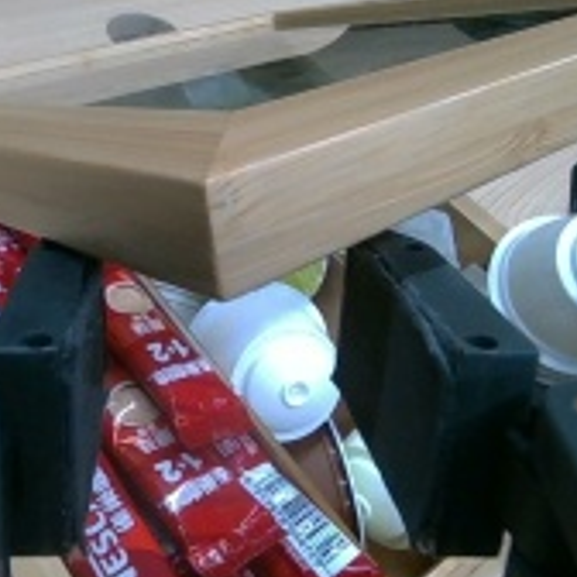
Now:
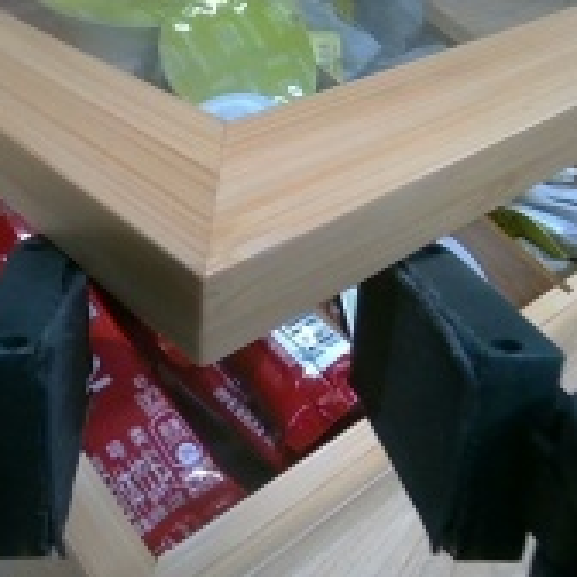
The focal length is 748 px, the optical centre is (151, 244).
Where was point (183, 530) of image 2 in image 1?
out of view
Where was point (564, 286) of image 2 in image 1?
hidden
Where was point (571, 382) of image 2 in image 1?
hidden
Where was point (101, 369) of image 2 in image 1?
out of view
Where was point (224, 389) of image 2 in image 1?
out of view
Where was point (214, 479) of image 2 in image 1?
out of view
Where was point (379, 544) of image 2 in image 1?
out of view
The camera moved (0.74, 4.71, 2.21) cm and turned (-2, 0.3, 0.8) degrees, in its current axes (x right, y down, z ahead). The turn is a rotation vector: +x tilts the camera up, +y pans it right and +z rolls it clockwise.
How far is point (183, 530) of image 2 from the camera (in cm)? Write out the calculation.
In image 1: out of view, so can't triangulate
Depth by eye: about 14.7 cm
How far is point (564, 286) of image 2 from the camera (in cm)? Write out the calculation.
In image 1: hidden, so can't triangulate
Depth by eye: about 19.9 cm
